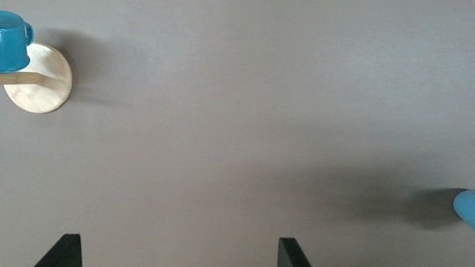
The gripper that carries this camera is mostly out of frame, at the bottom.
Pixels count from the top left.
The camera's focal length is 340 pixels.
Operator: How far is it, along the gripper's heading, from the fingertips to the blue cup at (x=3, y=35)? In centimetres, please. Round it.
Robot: The blue cup at (x=3, y=35) is 32 cm ahead.
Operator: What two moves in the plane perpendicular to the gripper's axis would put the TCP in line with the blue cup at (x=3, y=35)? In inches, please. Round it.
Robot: You'd move 11 in to the left and 7 in up.
